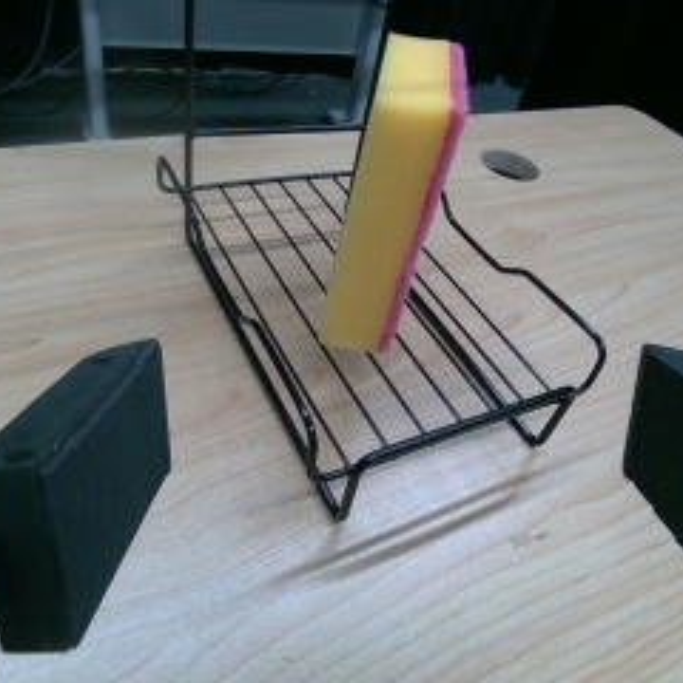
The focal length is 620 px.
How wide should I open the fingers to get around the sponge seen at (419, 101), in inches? 1
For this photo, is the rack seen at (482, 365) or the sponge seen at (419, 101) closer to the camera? sponge
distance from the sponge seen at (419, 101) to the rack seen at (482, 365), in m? 0.17
